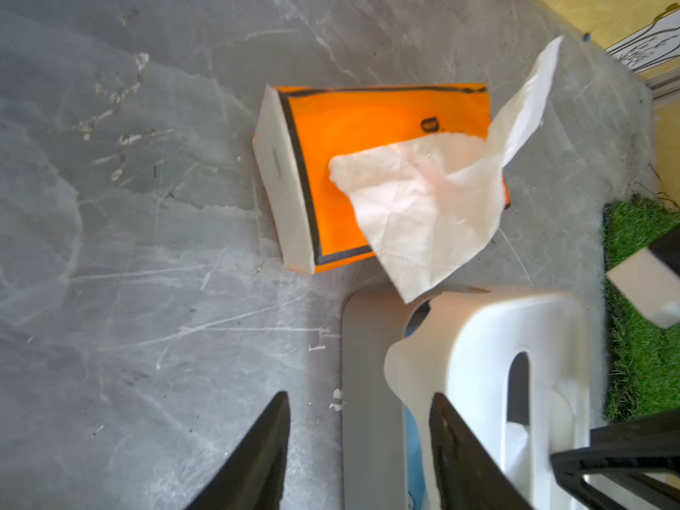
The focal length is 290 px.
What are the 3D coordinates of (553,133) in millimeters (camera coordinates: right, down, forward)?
(276, -147, 348)

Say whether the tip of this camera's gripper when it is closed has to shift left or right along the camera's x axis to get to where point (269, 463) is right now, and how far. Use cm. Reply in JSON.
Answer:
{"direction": "left", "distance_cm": 2.5}

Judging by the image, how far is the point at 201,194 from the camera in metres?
0.190

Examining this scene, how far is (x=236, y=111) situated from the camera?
0.200 metres

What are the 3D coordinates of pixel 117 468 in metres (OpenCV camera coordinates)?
(-0.124, 0.112, 0.170)

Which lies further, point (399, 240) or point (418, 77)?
point (418, 77)

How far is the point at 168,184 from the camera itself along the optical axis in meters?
0.183

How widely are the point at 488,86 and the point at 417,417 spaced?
0.326 meters

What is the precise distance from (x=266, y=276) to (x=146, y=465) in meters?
0.122

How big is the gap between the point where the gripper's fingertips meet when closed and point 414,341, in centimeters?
5.9

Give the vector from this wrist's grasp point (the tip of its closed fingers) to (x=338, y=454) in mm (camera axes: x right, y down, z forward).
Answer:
(-6, 95, 125)

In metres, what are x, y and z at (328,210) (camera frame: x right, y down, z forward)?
(-0.005, -0.021, 0.138)

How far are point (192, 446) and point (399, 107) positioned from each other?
224 mm

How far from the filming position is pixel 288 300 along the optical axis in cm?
21.0

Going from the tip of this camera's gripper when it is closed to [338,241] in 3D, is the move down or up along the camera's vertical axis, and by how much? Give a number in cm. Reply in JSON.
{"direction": "up", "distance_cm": 5.5}

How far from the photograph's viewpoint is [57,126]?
0.163 metres

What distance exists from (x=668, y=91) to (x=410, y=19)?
59.6 cm

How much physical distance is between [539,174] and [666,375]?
0.348 m

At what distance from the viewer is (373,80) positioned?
0.245 metres

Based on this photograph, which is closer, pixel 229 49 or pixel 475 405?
pixel 475 405

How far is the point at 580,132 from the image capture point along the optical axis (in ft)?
1.228

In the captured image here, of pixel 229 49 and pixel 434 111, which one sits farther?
pixel 229 49

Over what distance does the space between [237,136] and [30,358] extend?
161mm

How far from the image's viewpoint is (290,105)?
0.133 metres

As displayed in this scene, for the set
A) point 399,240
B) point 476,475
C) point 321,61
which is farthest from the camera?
point 321,61

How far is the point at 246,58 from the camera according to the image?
0.204 meters

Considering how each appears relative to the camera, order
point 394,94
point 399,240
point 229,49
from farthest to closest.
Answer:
point 229,49, point 394,94, point 399,240
